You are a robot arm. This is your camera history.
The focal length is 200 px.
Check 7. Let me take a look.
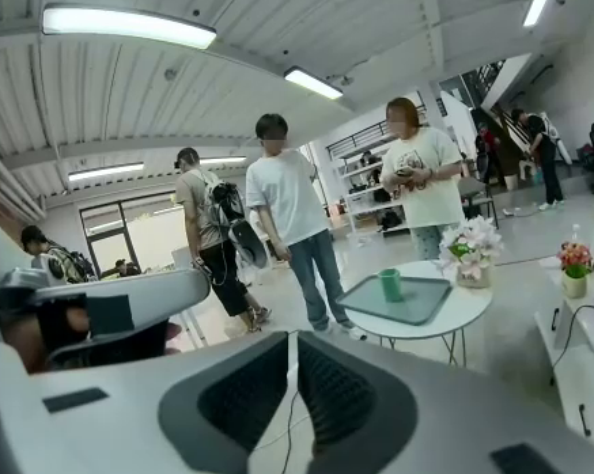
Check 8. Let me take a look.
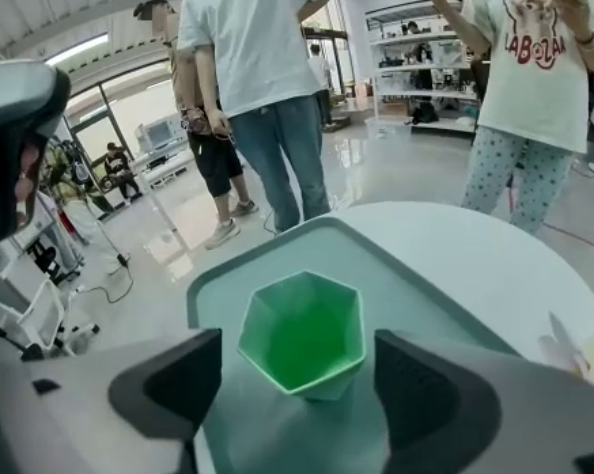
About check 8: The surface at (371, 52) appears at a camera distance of 7.4 feet.
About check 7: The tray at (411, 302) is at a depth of 1.9 feet.
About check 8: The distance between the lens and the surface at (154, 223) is 7.2 feet.
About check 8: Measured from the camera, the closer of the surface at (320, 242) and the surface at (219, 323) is the surface at (219, 323).
